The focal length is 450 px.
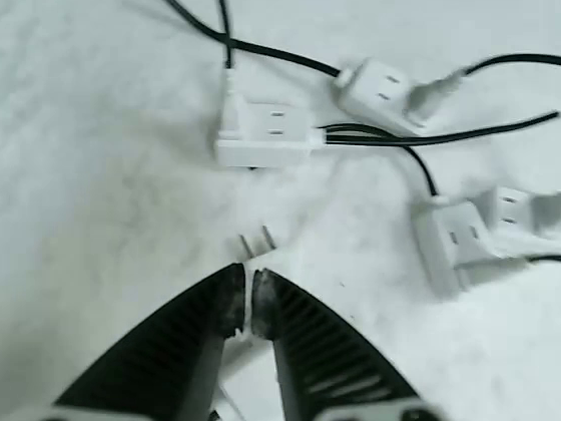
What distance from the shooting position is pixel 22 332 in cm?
20.5

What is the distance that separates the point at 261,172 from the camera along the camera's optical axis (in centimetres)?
24.4

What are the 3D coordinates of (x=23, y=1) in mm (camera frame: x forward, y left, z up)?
(260, 147, 119)

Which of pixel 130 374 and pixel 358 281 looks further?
pixel 358 281

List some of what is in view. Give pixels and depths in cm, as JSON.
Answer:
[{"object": "loose two-prong plug", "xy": [253, 361], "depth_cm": 20.6}]

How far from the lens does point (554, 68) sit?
292 mm

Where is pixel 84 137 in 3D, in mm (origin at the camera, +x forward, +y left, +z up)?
(238, 103, 38)

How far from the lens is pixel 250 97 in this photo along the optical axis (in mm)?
258

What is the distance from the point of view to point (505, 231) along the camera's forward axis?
0.229m

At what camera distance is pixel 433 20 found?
11.48 inches

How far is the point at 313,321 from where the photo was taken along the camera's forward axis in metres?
0.112

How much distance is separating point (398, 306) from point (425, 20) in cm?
18.2

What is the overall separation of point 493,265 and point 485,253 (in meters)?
0.024

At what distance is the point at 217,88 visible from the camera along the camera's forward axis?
257mm

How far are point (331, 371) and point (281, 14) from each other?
9.45 inches

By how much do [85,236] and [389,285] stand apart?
15.5 centimetres

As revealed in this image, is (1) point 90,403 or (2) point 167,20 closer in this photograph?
(1) point 90,403

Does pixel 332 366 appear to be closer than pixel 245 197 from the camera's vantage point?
Yes
